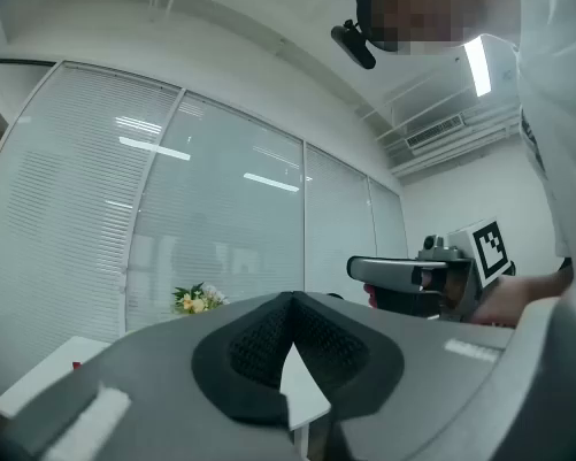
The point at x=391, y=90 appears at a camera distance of 1.59 meters.
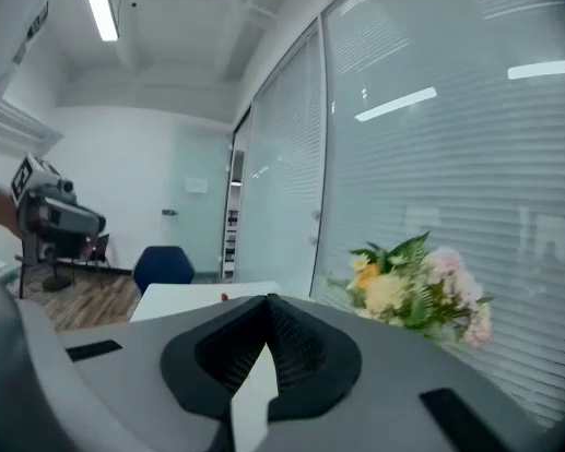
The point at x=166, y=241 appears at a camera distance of 1.91 meters.
